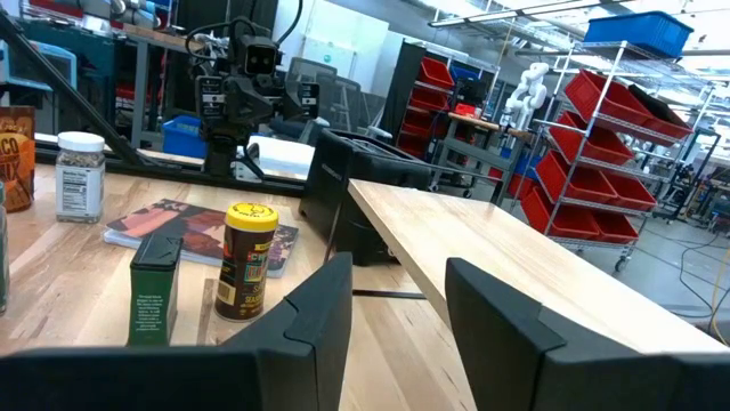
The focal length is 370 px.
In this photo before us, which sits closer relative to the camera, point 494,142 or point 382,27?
point 494,142

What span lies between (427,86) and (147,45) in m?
3.02

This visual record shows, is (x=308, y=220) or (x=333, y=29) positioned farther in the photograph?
(x=333, y=29)

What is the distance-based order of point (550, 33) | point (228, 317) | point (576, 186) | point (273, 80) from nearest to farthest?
point (228, 317) < point (273, 80) < point (576, 186) < point (550, 33)

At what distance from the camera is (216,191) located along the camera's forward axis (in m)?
0.68

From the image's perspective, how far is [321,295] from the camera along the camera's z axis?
0.251 ft

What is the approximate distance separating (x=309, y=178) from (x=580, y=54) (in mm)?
3069

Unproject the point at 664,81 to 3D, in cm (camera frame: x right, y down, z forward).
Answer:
(247.8, -105.6, 305.0)

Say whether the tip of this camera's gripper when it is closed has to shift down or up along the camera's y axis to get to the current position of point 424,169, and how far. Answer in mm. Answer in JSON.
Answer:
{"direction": "up", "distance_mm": 76}

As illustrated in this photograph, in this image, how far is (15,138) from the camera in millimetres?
447

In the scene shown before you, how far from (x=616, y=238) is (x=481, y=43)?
300.7 centimetres

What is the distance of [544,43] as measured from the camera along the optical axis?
4.45m

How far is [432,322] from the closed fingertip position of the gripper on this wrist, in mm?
373

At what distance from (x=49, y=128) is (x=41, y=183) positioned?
8.045 ft

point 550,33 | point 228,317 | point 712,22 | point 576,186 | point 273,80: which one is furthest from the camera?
point 550,33

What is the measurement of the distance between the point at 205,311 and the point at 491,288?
35.8cm

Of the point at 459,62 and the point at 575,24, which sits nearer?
the point at 575,24

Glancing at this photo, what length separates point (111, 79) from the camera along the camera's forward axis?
7.113 feet

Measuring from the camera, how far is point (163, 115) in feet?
8.75

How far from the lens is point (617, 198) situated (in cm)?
291.5

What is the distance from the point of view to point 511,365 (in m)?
0.07

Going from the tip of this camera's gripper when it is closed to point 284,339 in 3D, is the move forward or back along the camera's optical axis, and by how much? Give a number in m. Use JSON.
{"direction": "back", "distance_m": 0.050}

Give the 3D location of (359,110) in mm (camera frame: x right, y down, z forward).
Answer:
(-78, -986, 3716)

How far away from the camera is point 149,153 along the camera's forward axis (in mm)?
758

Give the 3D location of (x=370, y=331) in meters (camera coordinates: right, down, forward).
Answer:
(0.003, 0.136, 0.406)

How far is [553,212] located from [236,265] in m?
2.94

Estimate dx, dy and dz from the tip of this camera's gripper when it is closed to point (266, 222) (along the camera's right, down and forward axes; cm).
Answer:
(-10.4, -0.6, 23.0)
